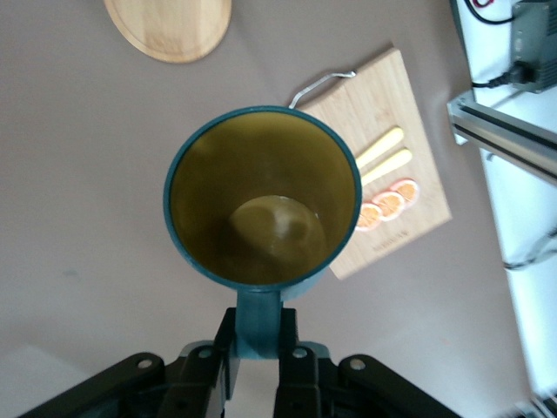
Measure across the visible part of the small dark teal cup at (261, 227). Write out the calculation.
Real size ≈ 7.0 cm
Edges: (169, 171), (326, 267)
Size in the image = √((326 - 169)² + (267 - 171)²) = 184 px
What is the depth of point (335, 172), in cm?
14.7
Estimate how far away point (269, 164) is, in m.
0.169
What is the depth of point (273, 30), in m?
0.417
